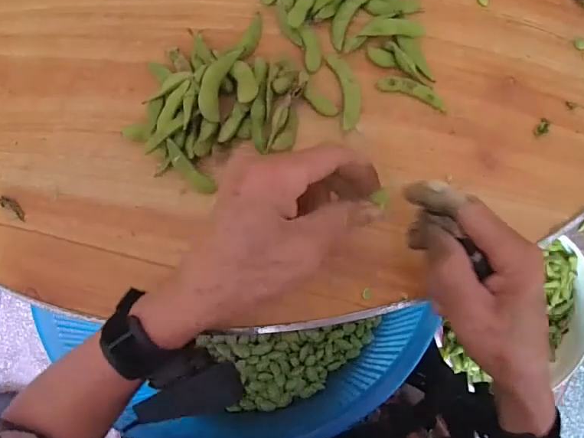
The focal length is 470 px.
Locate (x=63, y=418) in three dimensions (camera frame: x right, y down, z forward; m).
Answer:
(-0.151, 0.127, 0.261)

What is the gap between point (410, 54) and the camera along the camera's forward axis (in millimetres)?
342

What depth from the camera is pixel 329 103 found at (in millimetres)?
343

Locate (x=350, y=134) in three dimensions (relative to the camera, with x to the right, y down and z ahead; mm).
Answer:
(43, -63, 342)

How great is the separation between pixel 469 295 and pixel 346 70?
19.1 cm

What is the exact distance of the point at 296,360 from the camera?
1.540 feet

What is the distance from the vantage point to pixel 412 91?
0.336 meters

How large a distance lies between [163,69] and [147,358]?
0.737ft

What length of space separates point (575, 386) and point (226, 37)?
3.860 feet

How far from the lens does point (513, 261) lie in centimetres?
24.5

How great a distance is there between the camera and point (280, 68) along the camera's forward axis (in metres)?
0.340

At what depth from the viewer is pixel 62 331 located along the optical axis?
39.7cm

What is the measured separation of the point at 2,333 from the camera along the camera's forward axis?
112.5 cm

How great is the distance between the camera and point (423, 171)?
34.4cm

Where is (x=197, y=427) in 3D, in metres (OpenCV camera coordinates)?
(-0.088, 0.190, 0.396)
